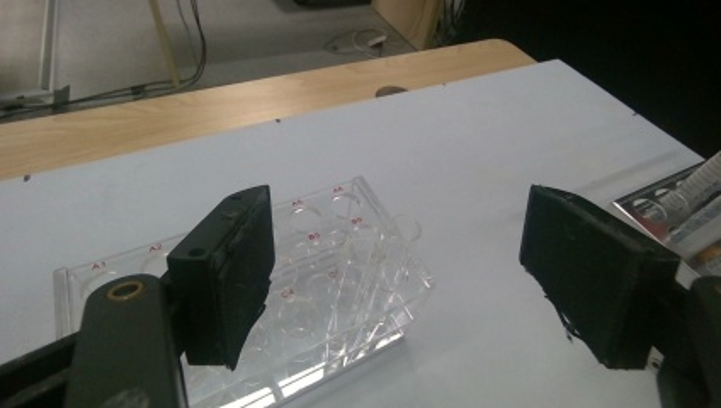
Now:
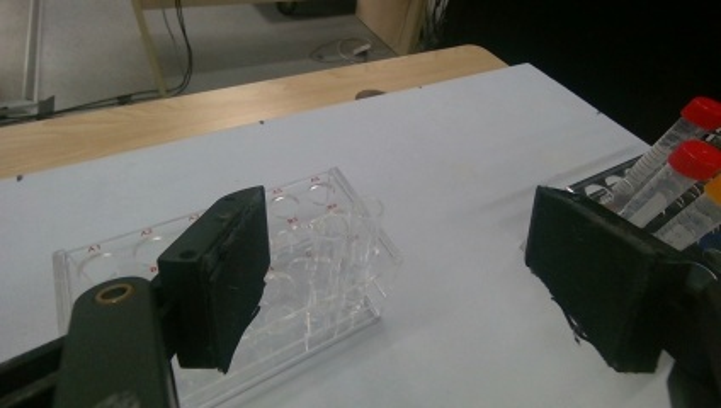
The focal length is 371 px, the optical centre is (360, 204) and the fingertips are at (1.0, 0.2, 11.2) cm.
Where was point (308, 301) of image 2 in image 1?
[330, 326]
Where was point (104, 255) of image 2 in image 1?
[109, 273]
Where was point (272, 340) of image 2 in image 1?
[292, 366]
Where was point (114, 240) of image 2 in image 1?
[121, 256]
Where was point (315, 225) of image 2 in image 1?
[338, 241]
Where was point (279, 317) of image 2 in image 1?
[299, 341]
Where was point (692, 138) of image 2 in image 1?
out of view
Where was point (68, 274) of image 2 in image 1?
[70, 295]
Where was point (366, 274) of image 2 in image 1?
[394, 298]
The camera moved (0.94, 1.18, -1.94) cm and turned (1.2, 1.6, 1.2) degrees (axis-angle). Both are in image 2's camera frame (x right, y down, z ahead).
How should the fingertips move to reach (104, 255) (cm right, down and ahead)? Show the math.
Match in image 1: (109, 273)
Lens distortion: small
Corrected for the turn = (109, 273) rotated by (-1.2, -1.6, -1.2) degrees = (94, 288)
Shift in y = 288 − 255 = 33 px
Pixels from centre = 288 − 204 = 84 px
Depth = (focal length × move down − pixels from centre × move ahead) / shift = (371 × 1.18 − 84 × (-1.94)) / 33 = (437.78 − (-162.96)) / 33 = 600.74 / 33 = 18.2 cm
Right of the camera ≈ -12.7 cm
Down from the camera ≈ 2.6 cm
From the fingertips = (right, down, depth) − fingertips = (-12.7, 2.6, 18.2) − (1.0, 0.2, 11.2) = (-13.7, 2.4, 7.0) cm
Is that point where the fingertips would close? no
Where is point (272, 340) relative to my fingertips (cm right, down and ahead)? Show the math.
Match in image 1: (292, 366)
Lens distortion: small
Corrected for the turn = (292, 366) rotated by (-1.2, -1.6, -1.2) degrees = (284, 378)
Shift in y = 378 − 340 = 38 px
Pixels from centre = 378 − 204 = 174 px
Depth = (focal length × move down − pixels from centre × move ahead) / shift = (371 × 1.18 − 174 × (-1.94)) / 38 = (437.78 − (-337.56)) / 38 = 775.34 / 38 = 20.4 cm
Right of the camera = (x − centre x) × depth / focal length = (272 − 360) × 20.4 / 371 = -4.8 cm
Down from the camera = (y − centre y) × depth / focal length = (340 − 204) × 20.4 / 371 = 7.5 cm
From the fingertips = (right, down, depth) − fingertips = (-4.8, 7.5, 20.4) − (1.0, 0.2, 11.2) = (-5.8, 7.3, 9.2) cm
Is that point where the fingertips would close? no
